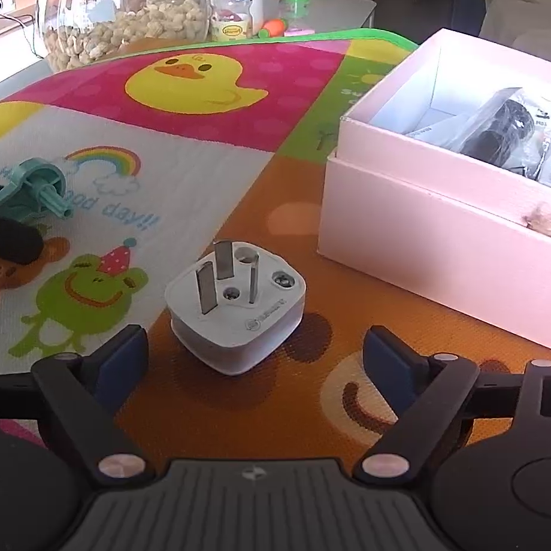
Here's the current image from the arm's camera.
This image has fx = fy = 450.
### In this image, is the white adapter near column 236, row 305 narrower than 9.1 centimeters? (yes/no)
Yes

### What is the depth value of the white adapter near column 236, row 305?
13.6 centimeters

### What's the depth of the pink box in this frame?
15.5 centimeters

